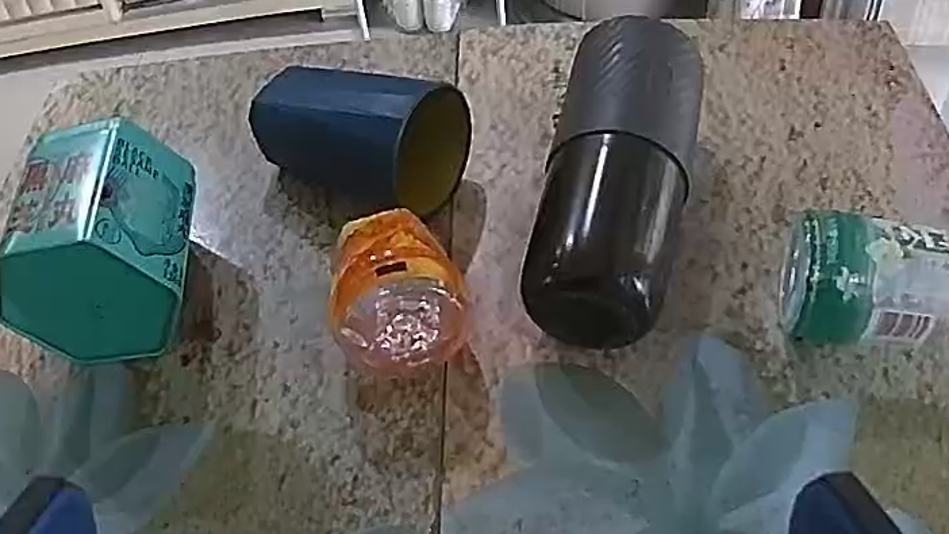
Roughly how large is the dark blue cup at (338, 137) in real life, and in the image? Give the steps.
True size ~ 12.7 cm
Edges: (251, 129), (466, 151)
Size in pixels = sqrt((466 - 251)**2 + (151 - 129)**2) = 216 px
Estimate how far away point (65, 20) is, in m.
1.902
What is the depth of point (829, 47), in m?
0.535
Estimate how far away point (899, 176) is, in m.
0.455
